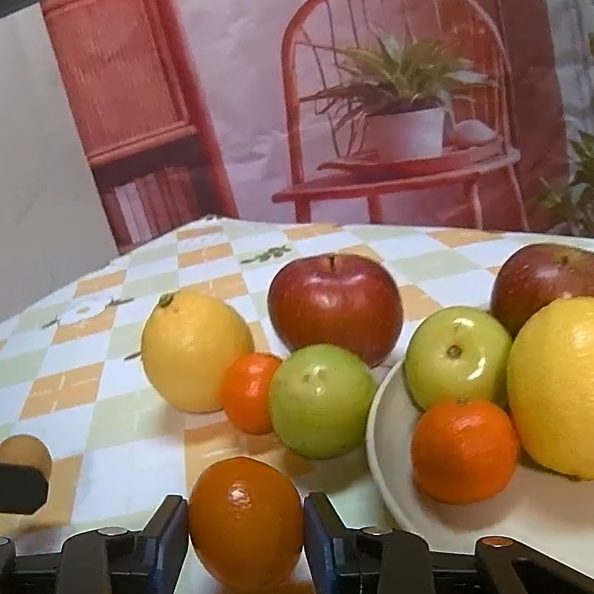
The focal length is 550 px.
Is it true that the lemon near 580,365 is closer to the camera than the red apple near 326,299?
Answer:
Yes
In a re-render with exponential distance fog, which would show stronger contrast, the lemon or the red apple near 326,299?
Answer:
The lemon
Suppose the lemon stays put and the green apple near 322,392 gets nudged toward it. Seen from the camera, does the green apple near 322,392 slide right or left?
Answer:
Right
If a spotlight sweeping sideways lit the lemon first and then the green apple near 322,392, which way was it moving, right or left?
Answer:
Left
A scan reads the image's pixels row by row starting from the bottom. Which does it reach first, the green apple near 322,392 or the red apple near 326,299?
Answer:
The green apple
